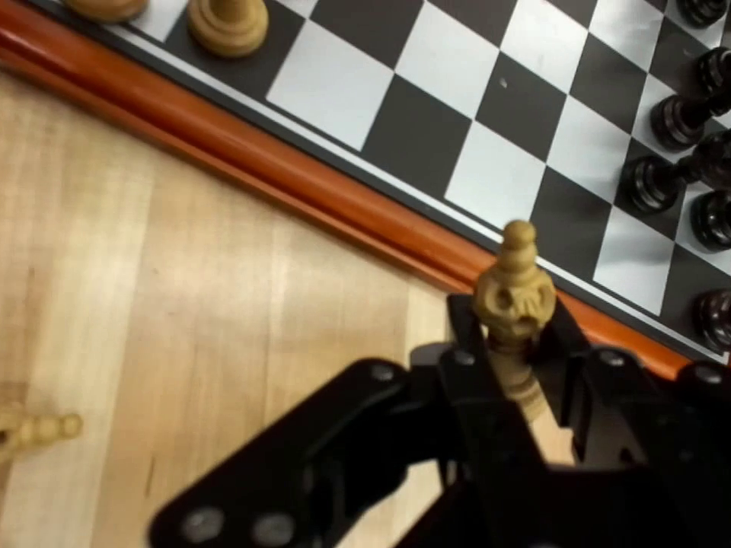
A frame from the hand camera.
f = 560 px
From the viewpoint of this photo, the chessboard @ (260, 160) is 21 centimeters away.
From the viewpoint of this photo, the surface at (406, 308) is 24 centimeters away.
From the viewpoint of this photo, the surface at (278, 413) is 22 centimeters away.
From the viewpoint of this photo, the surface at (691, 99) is 27 centimeters away.
